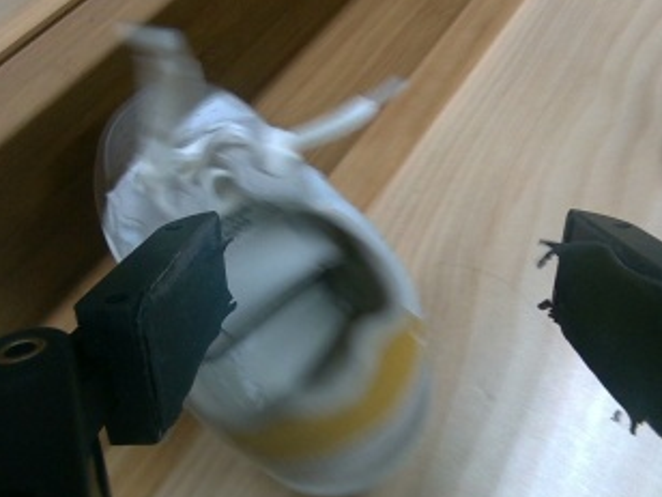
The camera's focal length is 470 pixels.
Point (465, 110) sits 9 inches from the camera.
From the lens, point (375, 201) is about 8 inches away.
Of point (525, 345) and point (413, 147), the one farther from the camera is point (413, 147).
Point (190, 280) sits 3 inches from the camera.
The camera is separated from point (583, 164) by 8 inches.
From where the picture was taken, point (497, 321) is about 7 inches away.
